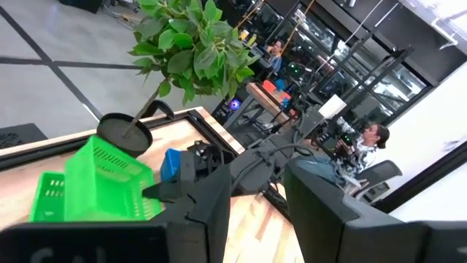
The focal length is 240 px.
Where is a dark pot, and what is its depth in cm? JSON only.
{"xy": [133, 145], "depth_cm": 53.7}
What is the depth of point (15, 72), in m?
1.660
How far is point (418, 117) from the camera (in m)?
4.137
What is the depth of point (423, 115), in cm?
410.5
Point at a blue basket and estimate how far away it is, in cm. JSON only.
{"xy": [171, 164], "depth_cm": 59.7}
